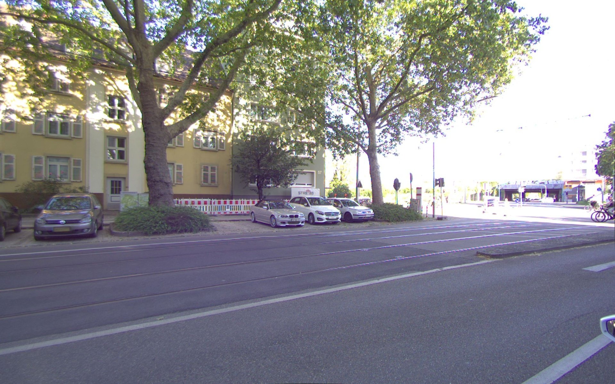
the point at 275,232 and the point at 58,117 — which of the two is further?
the point at 58,117

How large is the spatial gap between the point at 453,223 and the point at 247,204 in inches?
525

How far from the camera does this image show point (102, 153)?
22711 mm

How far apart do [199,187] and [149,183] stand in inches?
503

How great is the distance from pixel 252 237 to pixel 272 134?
67.6 ft

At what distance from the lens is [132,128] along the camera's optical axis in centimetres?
2374

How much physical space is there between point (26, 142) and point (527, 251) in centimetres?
2754

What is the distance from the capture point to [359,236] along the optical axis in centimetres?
1107

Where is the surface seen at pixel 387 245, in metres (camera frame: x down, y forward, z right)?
(1.40, 8.85, 2.19)

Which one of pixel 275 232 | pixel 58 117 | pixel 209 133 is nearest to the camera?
pixel 275 232

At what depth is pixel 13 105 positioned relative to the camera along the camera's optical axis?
797 inches

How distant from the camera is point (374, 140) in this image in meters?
23.0

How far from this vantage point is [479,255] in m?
7.51

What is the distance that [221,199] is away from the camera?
21184mm

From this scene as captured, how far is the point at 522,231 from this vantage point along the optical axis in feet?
41.7

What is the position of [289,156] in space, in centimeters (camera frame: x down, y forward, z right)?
(-350, 3081, -200)

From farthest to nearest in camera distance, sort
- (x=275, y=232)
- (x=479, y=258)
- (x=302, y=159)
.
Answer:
(x=302, y=159)
(x=275, y=232)
(x=479, y=258)

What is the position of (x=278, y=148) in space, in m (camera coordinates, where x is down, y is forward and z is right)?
(-3.90, 27.76, -2.77)

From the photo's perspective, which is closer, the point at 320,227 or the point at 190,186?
the point at 320,227

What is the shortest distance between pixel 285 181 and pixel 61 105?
54.3ft

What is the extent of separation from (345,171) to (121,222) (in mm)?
57597

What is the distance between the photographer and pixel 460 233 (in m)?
11.9

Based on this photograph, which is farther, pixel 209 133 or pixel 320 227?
pixel 209 133
